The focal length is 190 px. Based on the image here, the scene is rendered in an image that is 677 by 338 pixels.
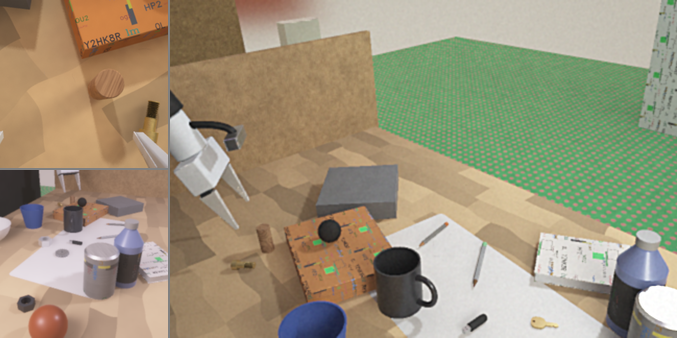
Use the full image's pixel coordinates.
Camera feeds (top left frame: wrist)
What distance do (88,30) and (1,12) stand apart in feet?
0.364

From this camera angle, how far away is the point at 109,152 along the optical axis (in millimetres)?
206

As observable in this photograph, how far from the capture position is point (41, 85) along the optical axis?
0.678 ft

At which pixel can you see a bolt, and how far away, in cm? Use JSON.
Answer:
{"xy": [151, 121], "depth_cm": 19.8}

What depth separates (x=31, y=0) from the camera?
0.711 feet

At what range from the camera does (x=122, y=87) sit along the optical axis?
6.29 inches

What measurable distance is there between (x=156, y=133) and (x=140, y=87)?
50 mm

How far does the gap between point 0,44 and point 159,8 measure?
0.170 meters

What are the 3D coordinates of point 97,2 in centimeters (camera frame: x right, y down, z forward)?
(1.3, -7.9, 18.5)

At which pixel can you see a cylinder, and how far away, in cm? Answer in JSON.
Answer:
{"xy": [106, 85], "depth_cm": 15.9}

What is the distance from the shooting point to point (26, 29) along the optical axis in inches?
8.35

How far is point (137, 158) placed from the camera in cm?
20.8

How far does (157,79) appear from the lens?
0.721 feet

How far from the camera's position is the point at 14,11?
8.40 inches

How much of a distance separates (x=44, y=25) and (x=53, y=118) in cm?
10.8

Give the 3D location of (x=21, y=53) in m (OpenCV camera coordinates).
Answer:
(-0.071, -0.035, 0.209)
